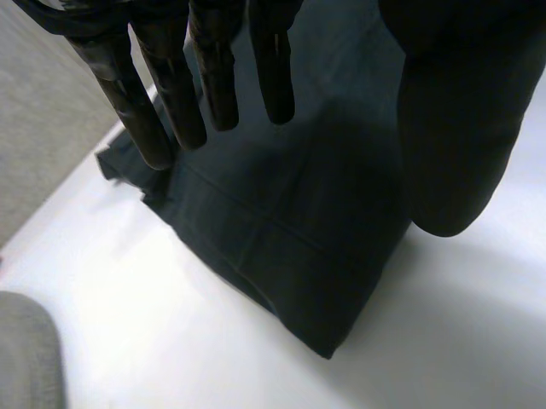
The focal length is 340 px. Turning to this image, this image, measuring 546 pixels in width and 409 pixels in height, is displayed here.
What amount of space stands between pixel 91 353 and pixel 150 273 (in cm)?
6.6

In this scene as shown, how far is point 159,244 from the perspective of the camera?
274mm

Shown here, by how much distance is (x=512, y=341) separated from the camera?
0.110 m

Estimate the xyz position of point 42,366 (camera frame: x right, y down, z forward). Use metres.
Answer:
(-0.168, 0.116, 0.240)

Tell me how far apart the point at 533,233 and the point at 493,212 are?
0.055 ft

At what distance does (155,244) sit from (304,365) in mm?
175

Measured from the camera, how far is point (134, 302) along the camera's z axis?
24.5cm

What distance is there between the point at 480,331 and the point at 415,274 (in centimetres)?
3.2

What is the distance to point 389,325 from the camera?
0.446ft

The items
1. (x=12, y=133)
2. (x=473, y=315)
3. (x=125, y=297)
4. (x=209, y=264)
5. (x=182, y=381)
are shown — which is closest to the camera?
(x=473, y=315)

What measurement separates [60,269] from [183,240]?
8.30 inches

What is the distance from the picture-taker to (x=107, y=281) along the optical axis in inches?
11.22

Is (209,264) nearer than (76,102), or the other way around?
(209,264)

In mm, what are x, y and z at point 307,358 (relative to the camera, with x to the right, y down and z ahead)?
(15, 67, 148)

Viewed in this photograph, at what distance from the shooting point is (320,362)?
0.145 m

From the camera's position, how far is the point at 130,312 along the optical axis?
0.788 ft

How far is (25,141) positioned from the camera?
0.597 meters

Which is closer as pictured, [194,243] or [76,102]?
[194,243]

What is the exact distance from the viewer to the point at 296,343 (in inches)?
6.16

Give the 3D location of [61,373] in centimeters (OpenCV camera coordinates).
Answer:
(-15.3, 12.0, 23.9)

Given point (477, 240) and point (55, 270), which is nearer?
point (477, 240)

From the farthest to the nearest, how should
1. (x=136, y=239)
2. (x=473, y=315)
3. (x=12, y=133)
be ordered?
(x=12, y=133)
(x=136, y=239)
(x=473, y=315)

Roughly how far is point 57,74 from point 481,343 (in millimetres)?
738
